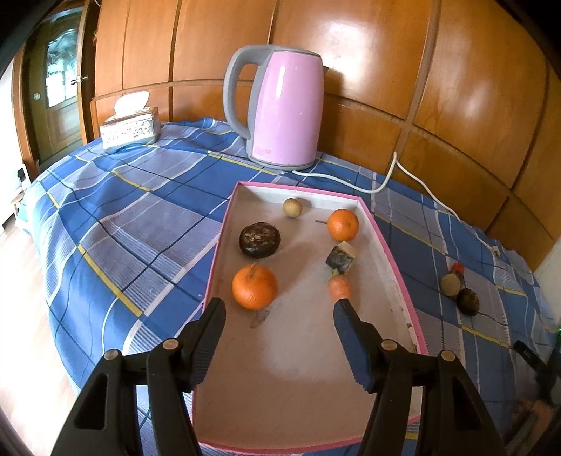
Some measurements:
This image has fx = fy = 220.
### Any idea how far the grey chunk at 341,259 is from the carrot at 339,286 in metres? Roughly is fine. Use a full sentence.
Between the grey chunk at 341,259 and the carrot at 339,286, the distance is 0.03 m.

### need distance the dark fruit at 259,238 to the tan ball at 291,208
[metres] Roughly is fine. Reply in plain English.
Straight-line distance, the dark fruit at 259,238 to the tan ball at 291,208: 0.08 m.

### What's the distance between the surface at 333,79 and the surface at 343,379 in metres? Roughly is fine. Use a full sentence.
Going straight from the surface at 333,79 to the surface at 343,379 covers 0.58 m.

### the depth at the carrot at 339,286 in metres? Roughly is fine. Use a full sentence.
The depth at the carrot at 339,286 is 0.20 m.

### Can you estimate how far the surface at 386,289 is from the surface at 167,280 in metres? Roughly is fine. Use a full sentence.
The vector from the surface at 167,280 to the surface at 386,289 has a length of 0.24 m.

